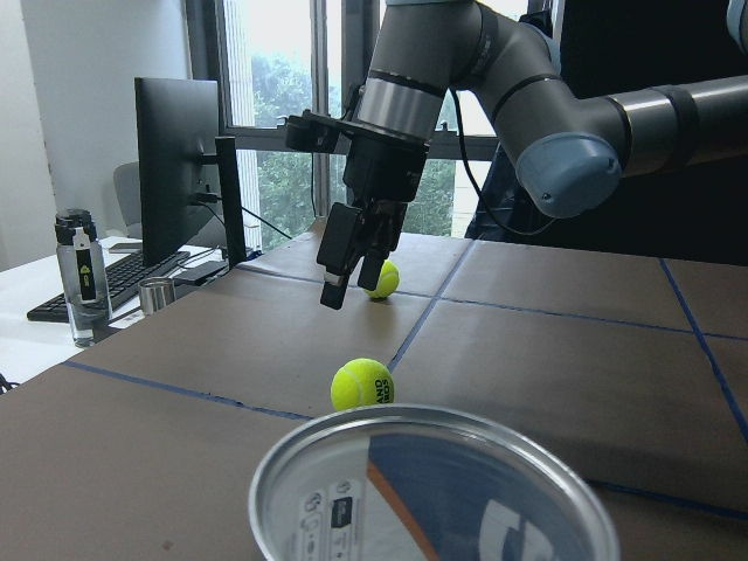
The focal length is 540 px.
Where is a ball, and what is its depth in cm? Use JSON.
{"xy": [362, 382], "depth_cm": 55.6}
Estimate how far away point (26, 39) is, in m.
1.909
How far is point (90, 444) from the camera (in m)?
0.541
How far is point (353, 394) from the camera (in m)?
0.554
